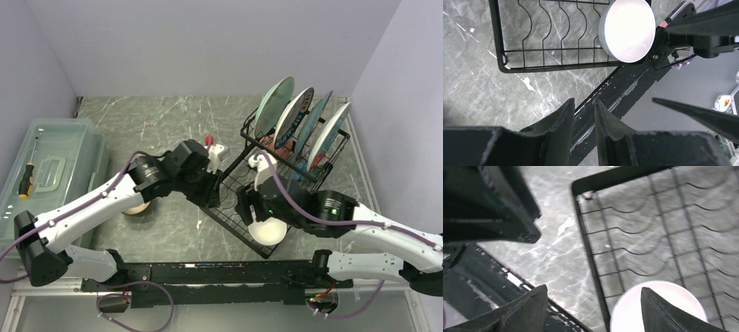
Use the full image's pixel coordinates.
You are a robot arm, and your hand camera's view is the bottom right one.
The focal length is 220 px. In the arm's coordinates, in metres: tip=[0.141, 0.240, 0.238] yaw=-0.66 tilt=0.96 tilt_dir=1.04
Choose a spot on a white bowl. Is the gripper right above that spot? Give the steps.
White bowl: at (629, 325)
Spot straight below the gripper: (623, 285)
Gap right in the image: about 0.015 m
Gap up in the image: about -0.048 m
Image right, in the arm's axes = (cos(yaw), sin(yaw)) = (cos(-0.66), sin(-0.66)) = (0.790, -0.613)
Image up, in the arm's axes = (-sin(yaw), cos(yaw)) = (0.613, 0.790)
Move = gap right * image right + gap up * image up = 0.015 * (0.790, -0.613) + (-0.048) * (0.613, 0.790) = (-0.018, -0.047) m
New position = tip + move = (0.141, 0.240) + (-0.018, -0.047) = (0.123, 0.193) m
Length of the move = sqrt((-0.018)^2 + (-0.047)^2) = 0.050 m
Lined up (within 0.02 m)? 0.050 >= 0.02, so no
